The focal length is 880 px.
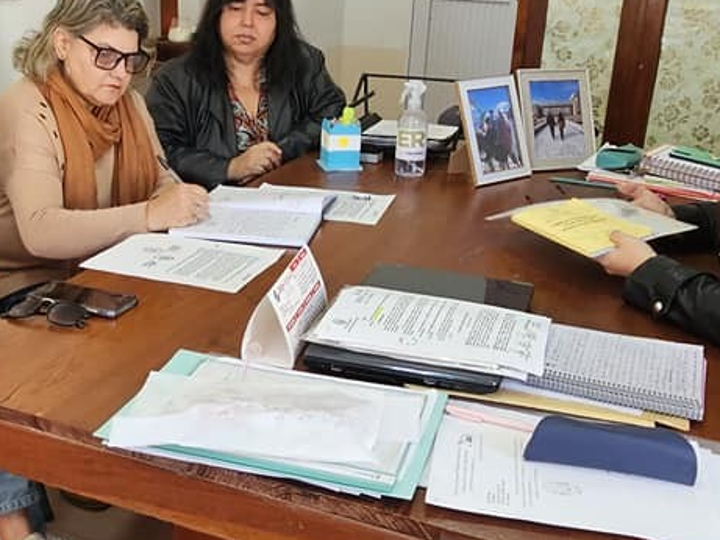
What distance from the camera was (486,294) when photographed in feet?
4.15

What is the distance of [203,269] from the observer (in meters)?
1.35

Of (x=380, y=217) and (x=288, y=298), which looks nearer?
(x=288, y=298)

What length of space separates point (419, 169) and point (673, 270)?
0.88 metres

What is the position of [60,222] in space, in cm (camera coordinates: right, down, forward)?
(-53, -8, 151)

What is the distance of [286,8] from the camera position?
231 cm

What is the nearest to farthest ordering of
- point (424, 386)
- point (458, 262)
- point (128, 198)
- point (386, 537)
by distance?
point (386, 537), point (424, 386), point (458, 262), point (128, 198)

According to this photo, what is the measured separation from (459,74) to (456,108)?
7.80 feet

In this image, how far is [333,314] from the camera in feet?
3.63

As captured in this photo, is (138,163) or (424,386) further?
(138,163)

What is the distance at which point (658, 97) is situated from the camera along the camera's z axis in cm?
308

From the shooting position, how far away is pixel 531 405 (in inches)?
38.7

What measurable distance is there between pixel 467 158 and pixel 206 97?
2.27 feet

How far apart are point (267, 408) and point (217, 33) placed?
158cm

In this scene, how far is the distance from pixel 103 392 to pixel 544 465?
0.48 metres

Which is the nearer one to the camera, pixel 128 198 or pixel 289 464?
pixel 289 464

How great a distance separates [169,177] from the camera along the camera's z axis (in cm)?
193

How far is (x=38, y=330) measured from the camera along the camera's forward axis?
1106 mm

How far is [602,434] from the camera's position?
854 millimetres

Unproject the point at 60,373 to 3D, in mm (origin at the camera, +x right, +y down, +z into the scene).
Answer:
(-351, 121, 1006)

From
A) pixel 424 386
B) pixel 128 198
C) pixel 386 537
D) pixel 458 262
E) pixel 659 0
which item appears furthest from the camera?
pixel 659 0

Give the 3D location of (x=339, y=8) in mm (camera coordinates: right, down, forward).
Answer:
(-110, -1354, 4557)

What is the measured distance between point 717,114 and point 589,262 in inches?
72.6
